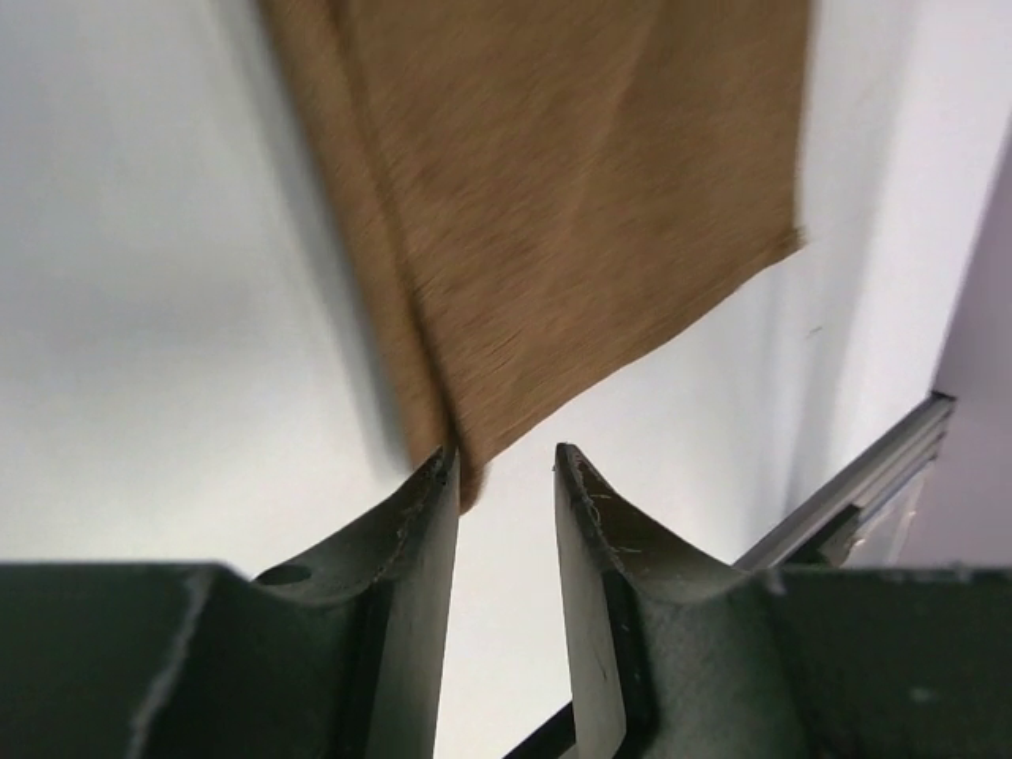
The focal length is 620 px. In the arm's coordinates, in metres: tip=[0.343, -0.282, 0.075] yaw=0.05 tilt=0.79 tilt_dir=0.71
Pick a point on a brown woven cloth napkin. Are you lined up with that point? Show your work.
Brown woven cloth napkin: pixel (560, 174)
Going straight down, the gripper lands at: (394, 385)
Gap right in the image: about 0.071 m
Gap up in the image: about 0.056 m
Image right, in the arm's axes = (cos(yaw), sin(yaw)) = (cos(0.05), sin(0.05)) = (0.999, 0.050)
Image up, in the arm's axes = (-sin(yaw), cos(yaw)) = (-0.050, 0.999)
Move = gap right * image right + gap up * image up = 0.071 * (0.999, 0.050) + 0.056 * (-0.050, 0.999) = (0.068, 0.059) m
Target = tip + move = (0.343, -0.282) + (0.068, 0.059) = (0.411, -0.223) m
Distance to move = sqrt(0.068^2 + 0.059^2) = 0.090 m
Lined up (within 0.02 m)? 0.090 >= 0.02, so no
